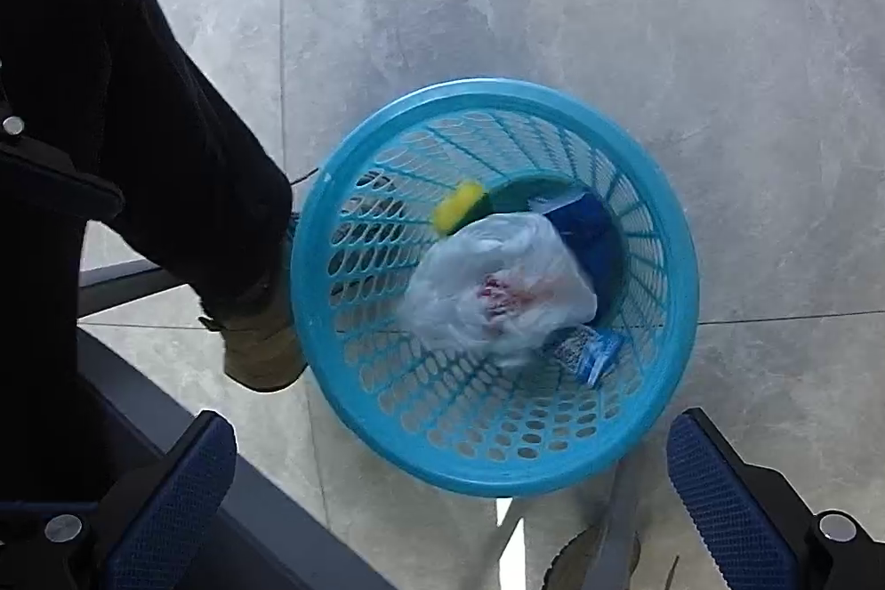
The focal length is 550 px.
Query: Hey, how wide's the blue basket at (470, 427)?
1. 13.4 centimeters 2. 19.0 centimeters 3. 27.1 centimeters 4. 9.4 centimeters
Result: 3. 27.1 centimeters
